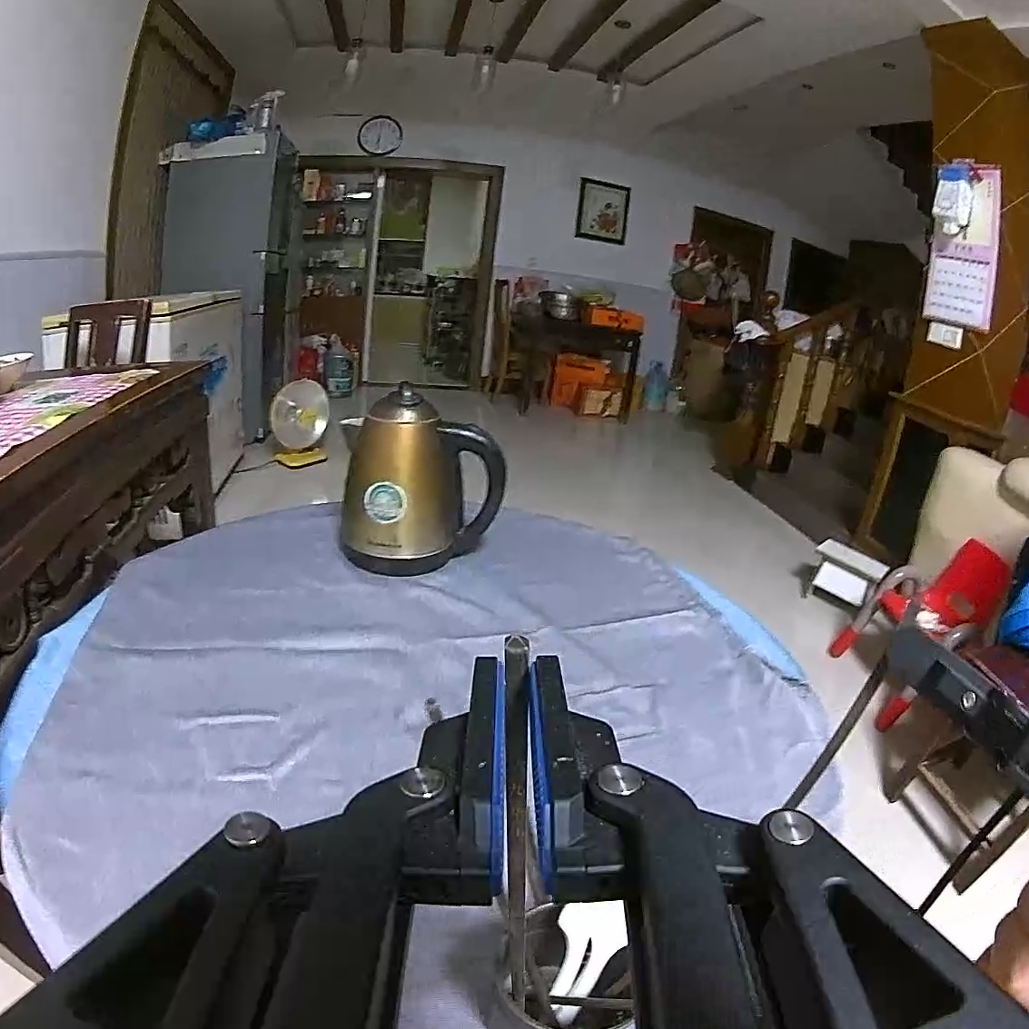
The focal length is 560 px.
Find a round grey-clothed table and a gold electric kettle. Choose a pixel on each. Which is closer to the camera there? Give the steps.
Round grey-clothed table: at (291, 649), depth ≈ 53.8 cm
Gold electric kettle: at (409, 487), depth ≈ 67.0 cm
Compare the depths: 53.8 < 67.0
Closer to the camera: round grey-clothed table
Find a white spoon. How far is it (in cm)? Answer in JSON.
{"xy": [588, 959], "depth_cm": 21.9}
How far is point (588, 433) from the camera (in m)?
3.815
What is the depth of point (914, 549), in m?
1.634
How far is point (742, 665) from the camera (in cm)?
59.4
